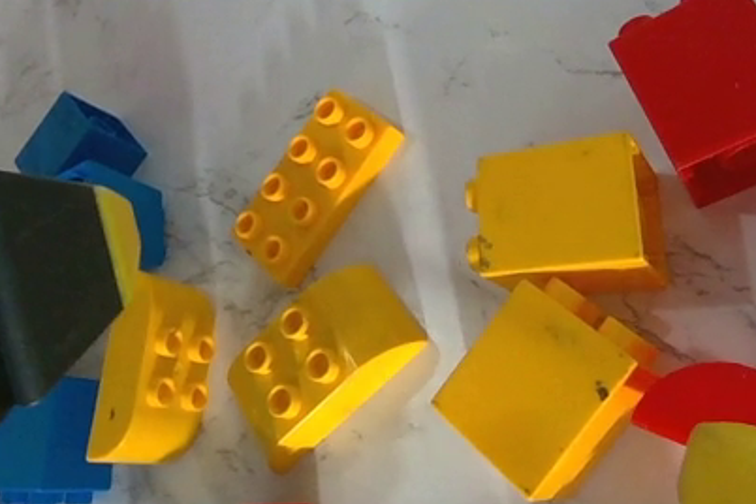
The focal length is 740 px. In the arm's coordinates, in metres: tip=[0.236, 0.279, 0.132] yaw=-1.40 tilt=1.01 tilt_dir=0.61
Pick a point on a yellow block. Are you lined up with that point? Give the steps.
Yellow block: pixel (568, 209)
Where the gripper would land if it went straight down: (550, 485)
Gap right in the image ≈ 0.013 m
Gap up in the image ≈ 0.061 m
Image right, in the arm's axes = (cos(yaw), sin(yaw)) = (cos(-1.40), sin(-1.40)) = (0.170, -0.985)
Image up, in the arm's axes = (-sin(yaw), cos(yaw)) = (0.985, 0.170)
Move = gap right × image right + gap up × image up = 0.013 × (0.170, -0.985) + 0.061 × (0.985, 0.170) = (0.062, -0.002) m
New position = tip + move = (0.236, 0.279) + (0.062, -0.002) = (0.298, 0.277) m
Distance to move = √(0.062² + (-0.002)²) = 0.062 m
Lined up (within 0.02 m)? 0.062 ≥ 0.02, so no
